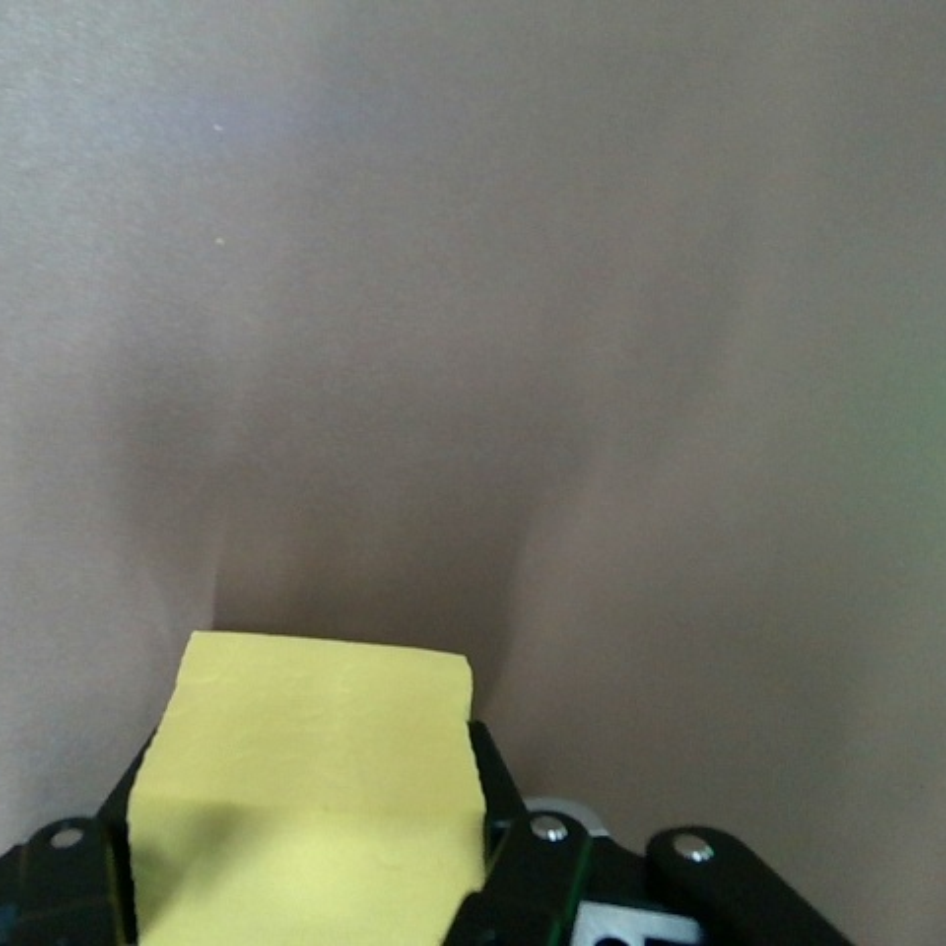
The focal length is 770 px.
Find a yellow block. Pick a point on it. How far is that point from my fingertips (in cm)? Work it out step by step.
Where the fingertips would meet: pixel (322, 754), depth ≈ 16.4 cm
Yellow block: pixel (304, 807), depth ≈ 11.4 cm
Forward = object depth − fingertip depth = 11.4 − 16.4 = -5.0 cm
Right of the fingertips ≈ 0.1 cm
Down from the fingertips ≈ -1.0 cm
Total distance = √(forward² + right² + down²) = √((-5.0)² + 0.1² + (-1.0)²) = 5.1 cm
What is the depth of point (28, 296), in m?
0.161
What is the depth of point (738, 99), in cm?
18.8
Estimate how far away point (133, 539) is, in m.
0.175
